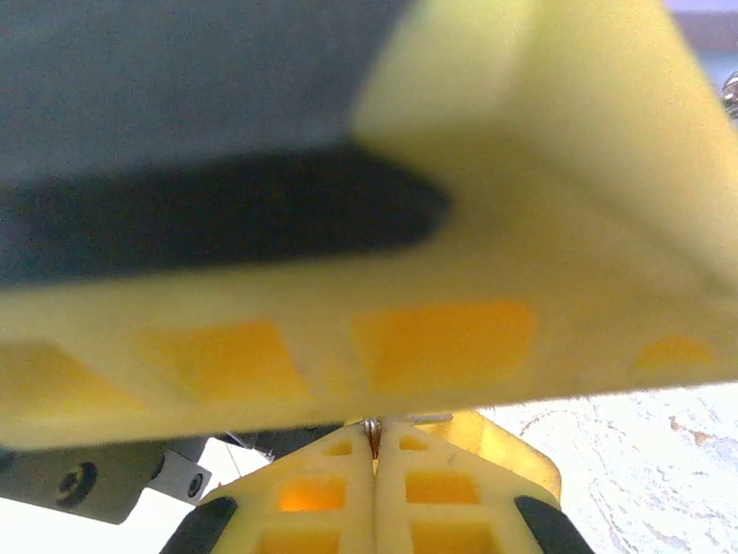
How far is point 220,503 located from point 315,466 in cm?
1.6

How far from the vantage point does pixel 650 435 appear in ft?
0.515

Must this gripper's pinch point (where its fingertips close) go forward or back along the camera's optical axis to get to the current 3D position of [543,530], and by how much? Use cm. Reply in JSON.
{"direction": "back", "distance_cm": 3.8}

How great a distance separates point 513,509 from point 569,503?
12.7 centimetres

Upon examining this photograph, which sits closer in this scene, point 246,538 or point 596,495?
point 246,538

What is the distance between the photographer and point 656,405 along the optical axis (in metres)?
0.159

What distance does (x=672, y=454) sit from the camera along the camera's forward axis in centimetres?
15.2

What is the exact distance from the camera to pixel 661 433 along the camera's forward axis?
15.6cm

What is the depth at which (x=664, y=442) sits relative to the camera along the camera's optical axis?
15.5 centimetres

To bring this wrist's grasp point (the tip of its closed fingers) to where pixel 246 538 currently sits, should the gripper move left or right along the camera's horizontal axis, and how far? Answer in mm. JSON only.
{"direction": "left", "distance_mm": 17}

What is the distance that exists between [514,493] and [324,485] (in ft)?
0.096

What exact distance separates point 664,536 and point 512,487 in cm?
12.4

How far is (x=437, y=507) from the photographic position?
6.2cm

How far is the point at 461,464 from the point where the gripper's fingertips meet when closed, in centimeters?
2.5

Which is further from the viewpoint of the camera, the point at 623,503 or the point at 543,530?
the point at 623,503

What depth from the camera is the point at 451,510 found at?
0.198ft

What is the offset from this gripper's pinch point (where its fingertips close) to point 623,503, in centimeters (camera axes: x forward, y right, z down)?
(6.1, 8.7, 4.3)

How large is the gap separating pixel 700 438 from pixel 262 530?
0.514ft

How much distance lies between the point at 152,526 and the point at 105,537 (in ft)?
0.159

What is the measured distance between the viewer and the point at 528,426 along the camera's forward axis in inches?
7.02

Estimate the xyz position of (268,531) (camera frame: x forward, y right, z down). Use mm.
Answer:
(59, -13, 33)

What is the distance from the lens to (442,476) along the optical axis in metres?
0.072

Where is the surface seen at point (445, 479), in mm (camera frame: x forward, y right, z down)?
(71, 12, 32)

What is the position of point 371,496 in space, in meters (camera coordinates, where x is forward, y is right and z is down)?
(0.065, 0.000, 0.032)

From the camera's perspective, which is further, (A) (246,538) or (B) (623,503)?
(B) (623,503)
